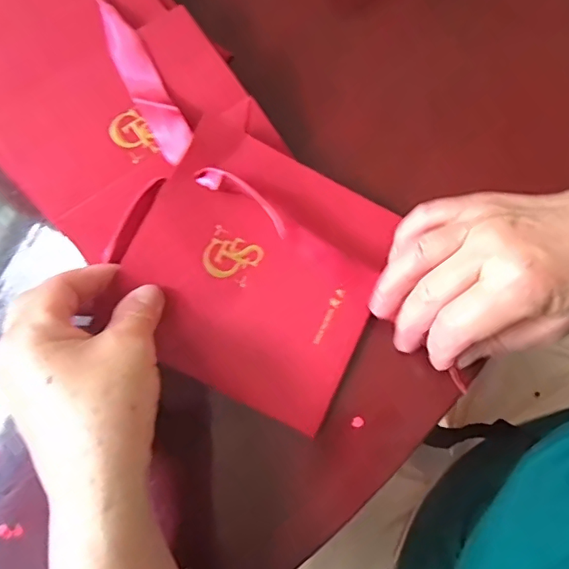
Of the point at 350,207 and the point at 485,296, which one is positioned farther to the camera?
the point at 350,207

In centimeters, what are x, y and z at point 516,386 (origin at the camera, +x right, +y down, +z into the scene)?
(23.5, 10.3, 51.8)

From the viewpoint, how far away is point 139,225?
295 millimetres

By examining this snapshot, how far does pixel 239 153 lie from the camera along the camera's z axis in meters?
0.302

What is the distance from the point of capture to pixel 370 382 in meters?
0.298

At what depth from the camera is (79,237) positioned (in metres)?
0.311

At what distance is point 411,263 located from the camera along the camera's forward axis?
26.3 cm

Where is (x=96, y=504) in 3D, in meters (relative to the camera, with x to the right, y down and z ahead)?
(-0.073, 0.085, 0.214)

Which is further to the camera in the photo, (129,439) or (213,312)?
(213,312)

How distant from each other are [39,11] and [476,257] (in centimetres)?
29.0

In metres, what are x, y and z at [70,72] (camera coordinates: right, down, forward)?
(-0.126, -0.126, 0.313)

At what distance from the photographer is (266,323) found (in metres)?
0.305

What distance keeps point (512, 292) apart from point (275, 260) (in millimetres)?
133

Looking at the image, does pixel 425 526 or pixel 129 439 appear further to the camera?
pixel 425 526

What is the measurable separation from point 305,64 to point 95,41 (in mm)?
149

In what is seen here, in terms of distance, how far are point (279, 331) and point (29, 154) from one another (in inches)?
6.93

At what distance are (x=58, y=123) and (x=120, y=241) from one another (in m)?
0.084

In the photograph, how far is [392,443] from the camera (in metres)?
0.293

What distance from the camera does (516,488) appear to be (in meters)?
0.337

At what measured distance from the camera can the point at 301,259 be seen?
308mm

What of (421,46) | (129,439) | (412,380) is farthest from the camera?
(421,46)

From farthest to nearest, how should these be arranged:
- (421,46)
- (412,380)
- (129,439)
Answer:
(421,46) > (412,380) > (129,439)

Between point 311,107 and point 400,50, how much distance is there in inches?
3.11
